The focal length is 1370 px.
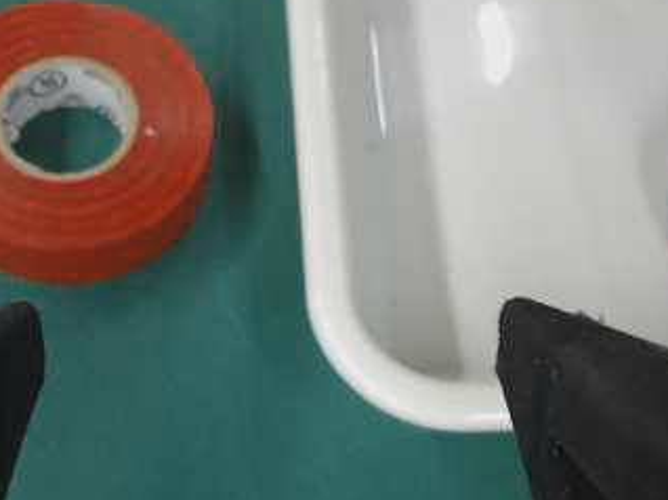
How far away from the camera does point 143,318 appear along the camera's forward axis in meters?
0.327

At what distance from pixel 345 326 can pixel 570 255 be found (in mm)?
84

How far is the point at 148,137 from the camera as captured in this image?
0.330 meters

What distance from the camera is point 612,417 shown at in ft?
0.375

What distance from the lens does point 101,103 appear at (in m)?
0.345

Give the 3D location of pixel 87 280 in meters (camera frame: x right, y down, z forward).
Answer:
(-0.059, 0.007, 0.325)

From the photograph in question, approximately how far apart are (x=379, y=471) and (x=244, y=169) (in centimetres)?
8.7

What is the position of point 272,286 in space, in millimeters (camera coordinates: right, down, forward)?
(-15, 9, 335)

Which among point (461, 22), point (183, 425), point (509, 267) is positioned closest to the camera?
point (183, 425)

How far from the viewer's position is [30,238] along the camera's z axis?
12.32 inches

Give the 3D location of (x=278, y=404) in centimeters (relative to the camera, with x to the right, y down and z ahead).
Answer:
(-1.3, 3.6, 32.0)

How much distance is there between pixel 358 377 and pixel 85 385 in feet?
0.232

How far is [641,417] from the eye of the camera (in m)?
0.110

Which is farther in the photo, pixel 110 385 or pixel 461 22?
pixel 461 22

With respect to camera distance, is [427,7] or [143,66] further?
[427,7]

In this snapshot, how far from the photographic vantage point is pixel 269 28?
374 mm

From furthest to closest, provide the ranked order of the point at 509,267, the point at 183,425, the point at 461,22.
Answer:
the point at 461,22 > the point at 509,267 > the point at 183,425

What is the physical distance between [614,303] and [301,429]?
87 millimetres

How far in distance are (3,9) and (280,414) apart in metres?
0.137

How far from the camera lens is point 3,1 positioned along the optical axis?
14.47 inches

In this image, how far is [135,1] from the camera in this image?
373mm

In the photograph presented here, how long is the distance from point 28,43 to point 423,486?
0.146m

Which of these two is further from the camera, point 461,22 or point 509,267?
point 461,22
